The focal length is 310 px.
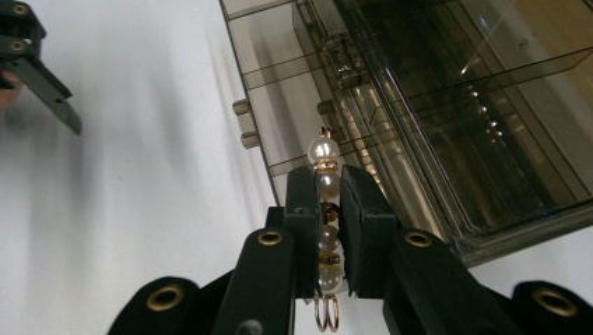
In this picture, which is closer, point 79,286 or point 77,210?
point 79,286

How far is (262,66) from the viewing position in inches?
11.10

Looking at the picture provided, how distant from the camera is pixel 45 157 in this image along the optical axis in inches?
9.97

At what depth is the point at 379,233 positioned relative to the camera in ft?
0.23

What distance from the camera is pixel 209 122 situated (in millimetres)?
262

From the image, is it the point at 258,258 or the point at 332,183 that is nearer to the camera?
the point at 258,258

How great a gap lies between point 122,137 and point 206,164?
80mm

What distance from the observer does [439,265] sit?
60mm

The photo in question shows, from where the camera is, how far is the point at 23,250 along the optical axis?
0.740 ft

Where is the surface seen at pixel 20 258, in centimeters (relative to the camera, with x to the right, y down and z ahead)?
(-20.4, 6.8, 22.3)

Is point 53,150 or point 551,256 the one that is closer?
point 551,256

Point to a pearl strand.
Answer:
(326, 210)

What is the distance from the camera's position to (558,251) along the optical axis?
0.700ft

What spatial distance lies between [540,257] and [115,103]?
0.36m

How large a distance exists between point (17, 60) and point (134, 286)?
156 mm

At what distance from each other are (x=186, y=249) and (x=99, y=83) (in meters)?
0.18

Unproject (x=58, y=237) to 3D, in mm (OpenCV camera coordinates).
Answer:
(-180, 54, 228)

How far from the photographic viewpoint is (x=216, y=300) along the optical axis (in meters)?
0.06
